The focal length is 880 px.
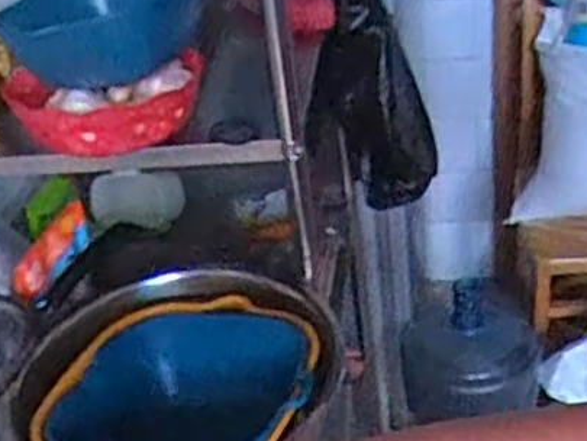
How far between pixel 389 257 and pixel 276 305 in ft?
1.981

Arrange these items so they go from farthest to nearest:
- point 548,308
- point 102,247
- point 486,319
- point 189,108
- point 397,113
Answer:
1. point 548,308
2. point 486,319
3. point 397,113
4. point 102,247
5. point 189,108

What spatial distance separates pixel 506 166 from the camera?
1688 millimetres

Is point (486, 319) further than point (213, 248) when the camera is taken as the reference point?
Yes

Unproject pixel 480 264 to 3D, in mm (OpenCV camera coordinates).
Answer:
(464, 110, 2176)

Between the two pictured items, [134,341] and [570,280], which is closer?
[134,341]

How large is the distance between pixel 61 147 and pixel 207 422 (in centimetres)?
28.6

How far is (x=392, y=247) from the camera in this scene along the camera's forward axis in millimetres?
1452

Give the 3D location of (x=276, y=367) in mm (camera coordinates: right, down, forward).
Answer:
(-16, 137, 832)

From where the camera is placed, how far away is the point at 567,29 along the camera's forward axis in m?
1.618

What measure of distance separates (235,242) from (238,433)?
51.0cm

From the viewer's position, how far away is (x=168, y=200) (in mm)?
1281

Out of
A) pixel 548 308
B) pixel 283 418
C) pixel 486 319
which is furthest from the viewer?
pixel 548 308

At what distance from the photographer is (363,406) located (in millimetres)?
1592

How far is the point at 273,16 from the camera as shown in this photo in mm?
746

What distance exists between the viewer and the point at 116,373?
86.0 cm

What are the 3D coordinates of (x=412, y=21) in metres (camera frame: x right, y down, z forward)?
(0.251, -0.421, 1.845)

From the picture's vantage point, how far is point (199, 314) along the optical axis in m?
0.883

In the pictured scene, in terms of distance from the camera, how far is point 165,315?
2.898ft

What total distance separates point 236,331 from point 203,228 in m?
0.455

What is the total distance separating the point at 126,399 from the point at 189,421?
6.3 cm

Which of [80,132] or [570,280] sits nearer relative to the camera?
[80,132]

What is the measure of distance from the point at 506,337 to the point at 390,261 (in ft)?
0.945
